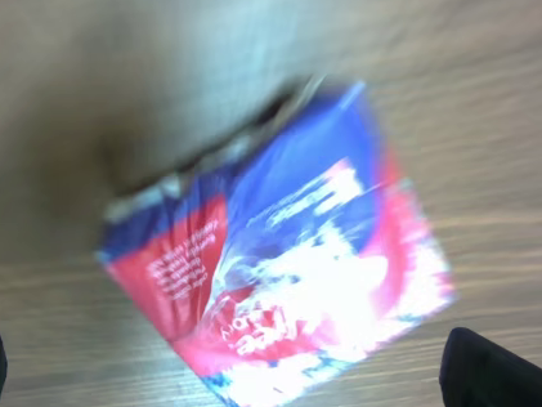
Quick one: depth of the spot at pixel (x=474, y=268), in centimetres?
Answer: It's about 28.0 centimetres away.
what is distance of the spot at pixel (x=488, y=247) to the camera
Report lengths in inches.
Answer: Roughly 11.0 inches from the viewpoint.
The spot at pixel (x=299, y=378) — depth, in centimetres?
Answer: About 20.7 centimetres.
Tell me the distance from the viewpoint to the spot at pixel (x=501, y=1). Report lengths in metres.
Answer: About 0.239 metres from the camera.
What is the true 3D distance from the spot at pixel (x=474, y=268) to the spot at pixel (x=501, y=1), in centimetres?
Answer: Roughly 15.4 centimetres.
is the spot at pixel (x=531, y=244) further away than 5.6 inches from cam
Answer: yes
